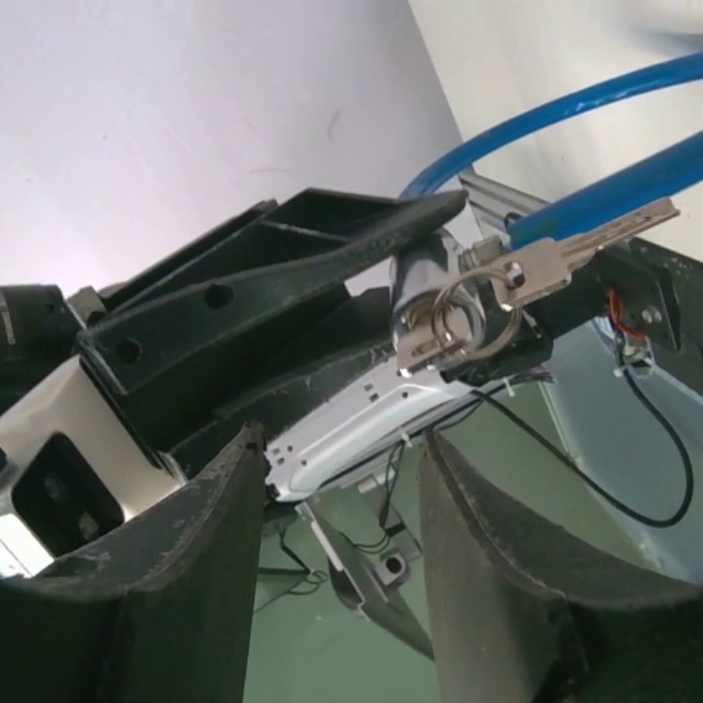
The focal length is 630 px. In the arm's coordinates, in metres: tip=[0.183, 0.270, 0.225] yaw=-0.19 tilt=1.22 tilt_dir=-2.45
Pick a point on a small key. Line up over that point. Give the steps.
Small key: pixel (539, 267)
Spot straight below the gripper: right of the image
Gap right in the image ≈ -0.010 m
Gap up in the image ≈ 0.005 m
Image right, in the arm's axes = (cos(yaw), sin(yaw)) = (cos(-0.19), sin(-0.19)) = (0.982, -0.189)
Image up, in the arm's axes = (-sin(yaw), cos(yaw)) = (0.189, 0.982)
Move = gap right × image right + gap up × image up = -0.010 × (0.982, -0.189) + 0.005 × (0.189, 0.982) = (-0.009, 0.007) m
Target = tip + move = (0.183, 0.270) + (-0.009, 0.007) = (0.174, 0.277) m
Distance to move = √((-0.009)² + 0.007²) = 0.011 m
Lined up to begin with (within 0.02 m)? 0.011 < 0.02, so yes
